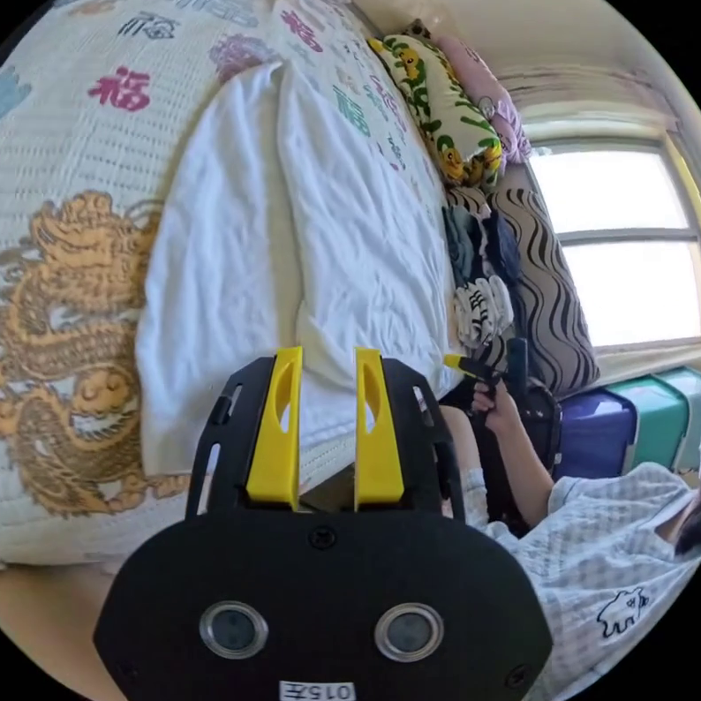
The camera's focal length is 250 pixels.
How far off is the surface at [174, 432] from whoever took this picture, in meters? 0.121 meters
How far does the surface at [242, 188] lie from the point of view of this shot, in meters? 0.164 meters
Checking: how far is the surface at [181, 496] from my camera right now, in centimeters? 12.3 centimeters
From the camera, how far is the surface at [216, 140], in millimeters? 136 millimeters
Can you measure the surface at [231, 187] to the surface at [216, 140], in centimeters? 4.6 centimeters
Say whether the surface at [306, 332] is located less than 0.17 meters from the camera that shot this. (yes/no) No
